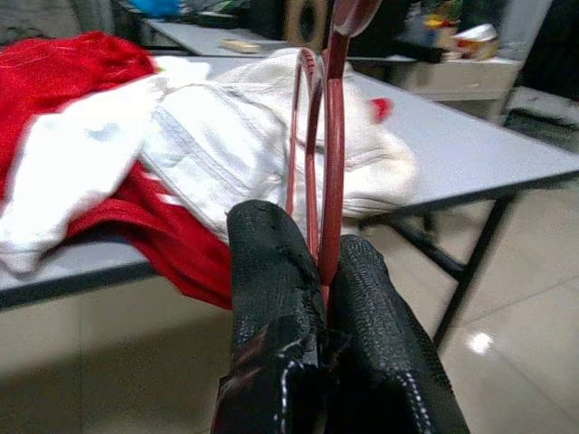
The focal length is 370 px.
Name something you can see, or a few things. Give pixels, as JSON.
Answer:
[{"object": "dark red wire hanger", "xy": [327, 135]}]

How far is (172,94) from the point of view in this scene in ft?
1.002

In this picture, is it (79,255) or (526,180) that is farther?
(526,180)

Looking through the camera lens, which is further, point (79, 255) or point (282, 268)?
point (79, 255)

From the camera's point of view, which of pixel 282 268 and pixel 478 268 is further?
pixel 478 268

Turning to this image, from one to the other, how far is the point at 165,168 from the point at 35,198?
8.0 centimetres

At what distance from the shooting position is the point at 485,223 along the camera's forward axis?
611 mm

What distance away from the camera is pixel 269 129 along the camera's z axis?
0.296 metres

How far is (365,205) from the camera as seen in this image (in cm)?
27.8

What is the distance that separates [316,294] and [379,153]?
11.00 inches

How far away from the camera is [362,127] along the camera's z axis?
0.324 m

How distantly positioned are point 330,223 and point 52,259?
0.714ft

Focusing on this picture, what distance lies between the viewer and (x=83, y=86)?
0.341 metres

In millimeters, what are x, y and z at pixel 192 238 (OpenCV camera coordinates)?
(-63, 15, 243)

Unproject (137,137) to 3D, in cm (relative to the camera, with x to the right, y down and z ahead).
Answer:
(-10.9, -5.7, 26.9)

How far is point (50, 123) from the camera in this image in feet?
0.872

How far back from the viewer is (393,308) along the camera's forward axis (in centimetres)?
6.6

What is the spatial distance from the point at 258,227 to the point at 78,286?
199mm
